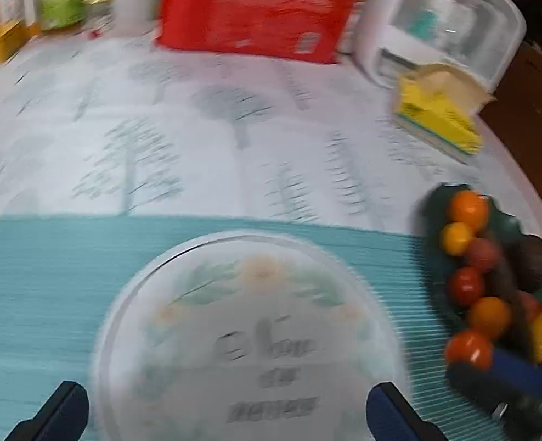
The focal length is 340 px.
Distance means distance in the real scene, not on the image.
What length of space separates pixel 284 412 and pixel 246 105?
12.25 inches

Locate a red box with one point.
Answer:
[253,12]

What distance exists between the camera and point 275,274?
0.229 m

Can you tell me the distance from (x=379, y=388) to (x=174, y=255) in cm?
16.0

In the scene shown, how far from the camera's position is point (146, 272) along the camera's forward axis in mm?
203

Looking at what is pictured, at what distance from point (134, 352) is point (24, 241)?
0.118m

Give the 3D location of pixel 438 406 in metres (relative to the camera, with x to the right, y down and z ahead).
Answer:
(0.127, 0.124, 0.195)

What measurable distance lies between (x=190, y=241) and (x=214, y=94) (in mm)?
214

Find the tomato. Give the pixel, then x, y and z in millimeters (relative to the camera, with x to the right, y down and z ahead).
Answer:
(468, 348), at (104, 58, 143)

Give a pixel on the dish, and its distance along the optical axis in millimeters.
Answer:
(434, 204), 305 millimeters

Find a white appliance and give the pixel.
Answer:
(445, 17)

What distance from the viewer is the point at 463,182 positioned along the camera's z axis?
16.12 inches

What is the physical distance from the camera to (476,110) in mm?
432

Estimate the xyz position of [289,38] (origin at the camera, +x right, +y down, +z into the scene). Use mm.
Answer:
(37, -281, 464)

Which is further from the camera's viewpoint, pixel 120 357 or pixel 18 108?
pixel 18 108

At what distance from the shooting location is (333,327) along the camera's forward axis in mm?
213

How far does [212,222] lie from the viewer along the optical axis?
243 mm

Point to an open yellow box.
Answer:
[437, 111]

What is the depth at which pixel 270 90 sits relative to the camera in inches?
15.96

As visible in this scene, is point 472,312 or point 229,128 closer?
point 472,312

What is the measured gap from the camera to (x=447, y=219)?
0.313m
